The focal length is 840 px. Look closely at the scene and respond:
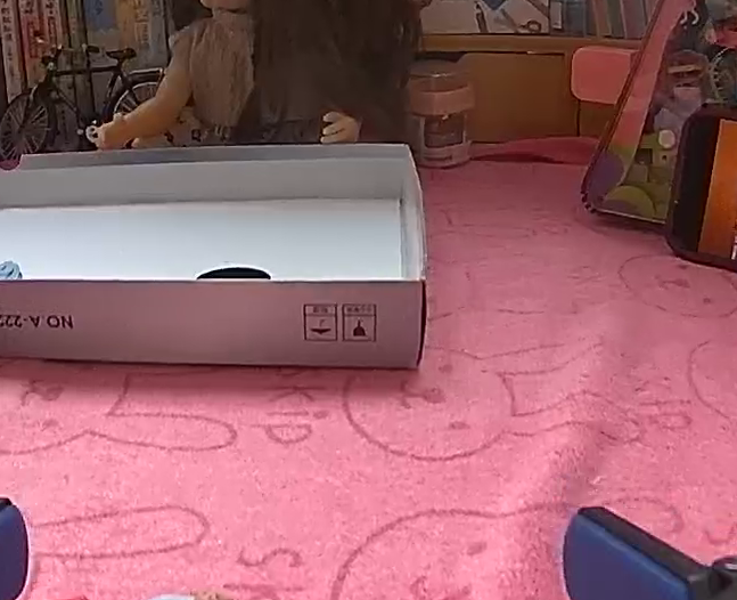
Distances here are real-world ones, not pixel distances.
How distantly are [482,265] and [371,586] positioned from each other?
23.9 cm

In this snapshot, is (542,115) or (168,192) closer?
(168,192)

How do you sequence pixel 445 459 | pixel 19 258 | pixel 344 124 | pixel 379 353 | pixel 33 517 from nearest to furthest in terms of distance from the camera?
pixel 33 517, pixel 445 459, pixel 379 353, pixel 19 258, pixel 344 124

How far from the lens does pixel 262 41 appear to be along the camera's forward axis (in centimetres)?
53.8

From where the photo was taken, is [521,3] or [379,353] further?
[521,3]

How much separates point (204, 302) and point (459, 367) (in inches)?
3.89

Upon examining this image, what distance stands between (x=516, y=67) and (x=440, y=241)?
23.5 cm

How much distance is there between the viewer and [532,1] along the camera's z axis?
62.3 centimetres

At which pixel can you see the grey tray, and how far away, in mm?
[87,325], 315 mm

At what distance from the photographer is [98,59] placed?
669mm

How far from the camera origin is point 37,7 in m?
0.65

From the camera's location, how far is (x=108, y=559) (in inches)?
8.54

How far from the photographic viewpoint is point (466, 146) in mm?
614

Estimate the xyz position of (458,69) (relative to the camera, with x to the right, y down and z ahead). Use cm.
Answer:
(6.6, -16.6, 59.8)

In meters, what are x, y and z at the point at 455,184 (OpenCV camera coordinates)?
(0.059, -0.078, 0.571)

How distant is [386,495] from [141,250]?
0.812 feet

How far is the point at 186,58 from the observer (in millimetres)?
582

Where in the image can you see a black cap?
[231, 274]

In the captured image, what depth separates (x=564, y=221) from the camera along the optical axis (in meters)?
0.49
